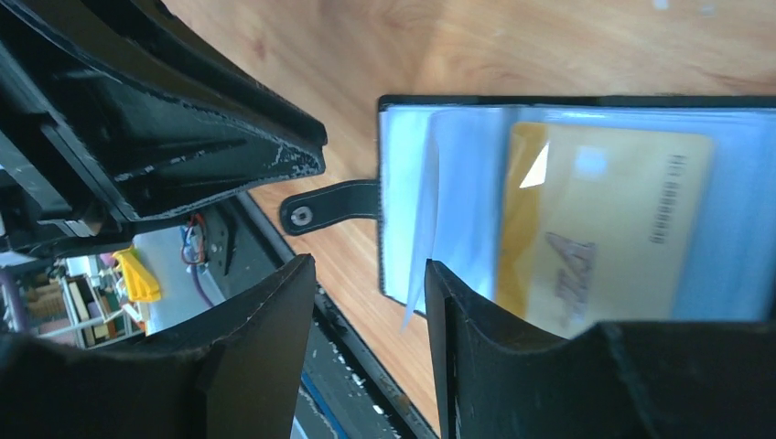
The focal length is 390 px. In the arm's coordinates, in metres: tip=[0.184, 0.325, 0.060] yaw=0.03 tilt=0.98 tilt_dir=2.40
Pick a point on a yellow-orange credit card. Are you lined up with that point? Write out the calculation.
Yellow-orange credit card: at (607, 183)
Spot straight below the gripper: (434, 242)
Error right in the image ≈ 0.068 m
Error up in the image ≈ 0.035 m
Image right, in the arm's axes = (cos(yaw), sin(yaw)) = (cos(0.03), sin(0.03)) = (1.000, 0.030)
Image up, in the arm's axes = (-sin(yaw), cos(yaw)) = (-0.030, 1.000)
Move = error right × image right + error up × image up = 0.068 × (1.000, 0.030) + 0.035 × (-0.030, 1.000) = (0.067, 0.037) m
New position = tip + move = (0.184, 0.325) + (0.067, 0.037) = (0.251, 0.362) m
Length of the move = √(0.067² + 0.037²) = 0.077 m
Lined up (within 0.02 m)? 0.077 ≥ 0.02, so no
